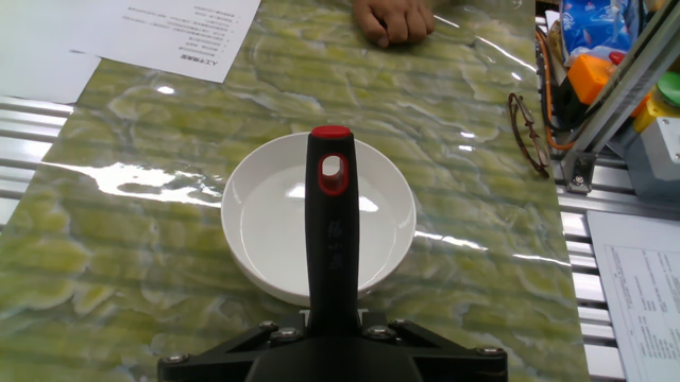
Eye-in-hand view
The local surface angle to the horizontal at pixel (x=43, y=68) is 0 deg.
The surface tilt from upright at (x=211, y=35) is 89 deg.
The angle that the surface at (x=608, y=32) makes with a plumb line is 61 deg.
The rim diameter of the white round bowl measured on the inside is 174mm.
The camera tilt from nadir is 34 deg.
